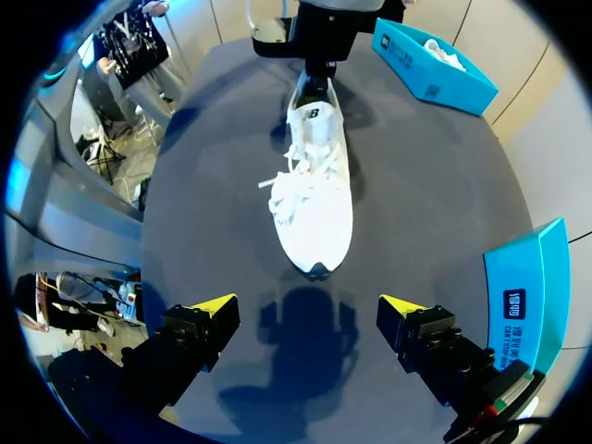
- Is pixel (x=178, y=123) at a shallower depth than pixel (x=279, y=275)?
- nope
- Is pixel (x=358, y=301) nearer the camera than pixel (x=449, y=327), or is it the reverse?
- Pixel (x=449, y=327), I think.
- Quick one: pixel (x=228, y=293) or pixel (x=234, y=102), which is farther out from the camera?
- I think pixel (x=234, y=102).
- Estimate the camera's range to pixel (x=347, y=203). Measure in metres.
- Roughly 0.219 meters.
- I'm wondering how far pixel (x=234, y=102) is from pixel (x=228, y=293). Measure in metres.
- It's about 0.403 meters.
- Compute the norm of the vector from pixel (x=347, y=203) to pixel (x=358, y=301). Measure in metres.
- They're about 0.135 meters apart.
